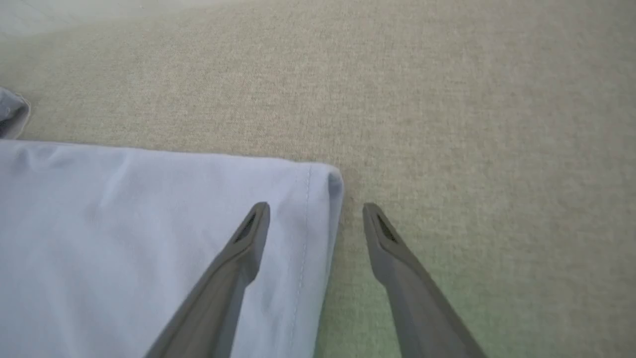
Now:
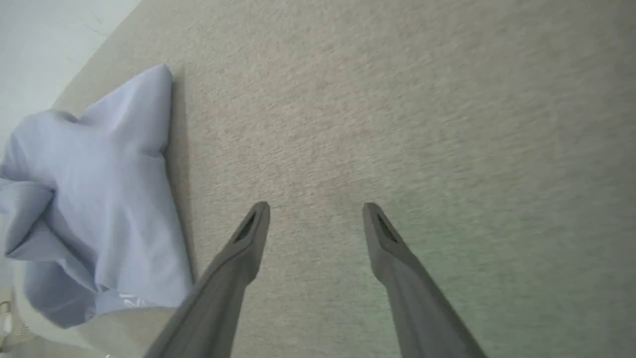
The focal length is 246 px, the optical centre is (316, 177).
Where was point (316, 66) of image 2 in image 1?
out of view
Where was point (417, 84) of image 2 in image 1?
out of view
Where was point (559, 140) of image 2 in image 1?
out of view
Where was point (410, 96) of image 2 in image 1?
out of view
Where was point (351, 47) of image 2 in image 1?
out of view
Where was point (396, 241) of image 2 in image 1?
on the gripper
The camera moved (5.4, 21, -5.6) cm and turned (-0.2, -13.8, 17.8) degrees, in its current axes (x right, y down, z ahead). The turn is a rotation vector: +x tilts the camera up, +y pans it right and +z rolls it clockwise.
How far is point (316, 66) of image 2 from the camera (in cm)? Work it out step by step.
Same point in image 1: out of view, so can't triangulate
Estimated depth: about 13.8 cm
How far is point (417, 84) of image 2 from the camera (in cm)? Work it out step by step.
Same point in image 1: out of view, so can't triangulate
Estimated depth: about 11.1 cm
